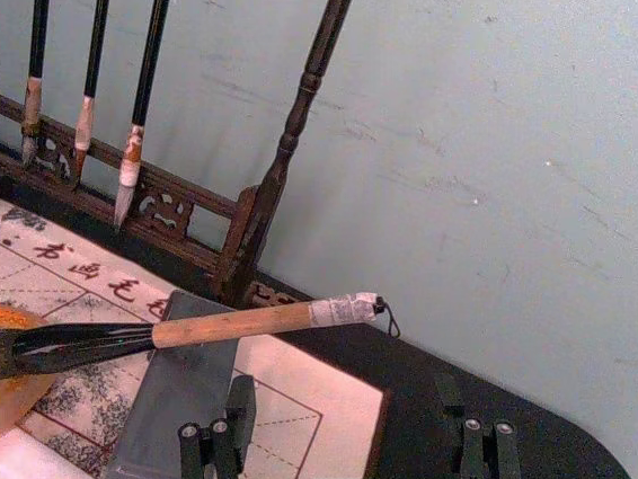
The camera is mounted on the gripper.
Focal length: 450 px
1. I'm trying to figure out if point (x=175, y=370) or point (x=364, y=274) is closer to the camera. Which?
point (x=175, y=370)
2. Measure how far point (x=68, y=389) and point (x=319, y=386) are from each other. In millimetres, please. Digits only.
170
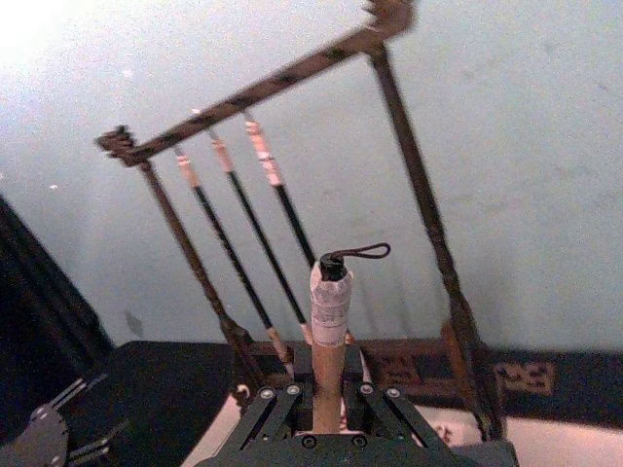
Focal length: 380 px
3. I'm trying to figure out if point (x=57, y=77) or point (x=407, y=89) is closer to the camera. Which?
point (x=407, y=89)
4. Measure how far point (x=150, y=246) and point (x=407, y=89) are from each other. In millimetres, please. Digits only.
510
